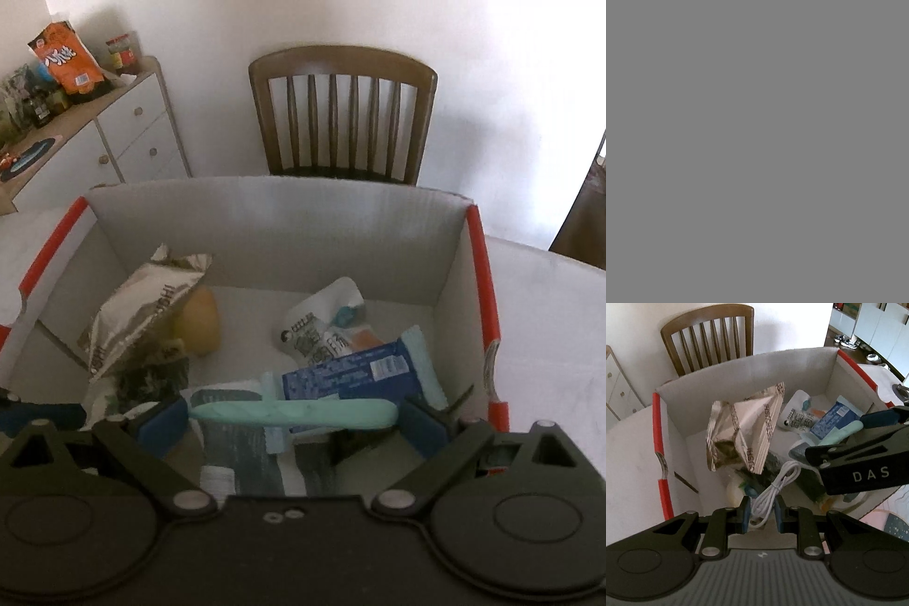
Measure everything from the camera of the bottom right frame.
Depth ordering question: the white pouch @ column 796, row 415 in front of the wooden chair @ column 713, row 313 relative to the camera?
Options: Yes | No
Yes
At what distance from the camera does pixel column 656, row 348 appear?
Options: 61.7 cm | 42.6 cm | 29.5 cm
61.7 cm
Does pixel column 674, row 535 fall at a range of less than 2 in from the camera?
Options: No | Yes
No
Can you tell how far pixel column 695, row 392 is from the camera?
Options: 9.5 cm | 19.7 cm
19.7 cm
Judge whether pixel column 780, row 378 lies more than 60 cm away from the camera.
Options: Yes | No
No
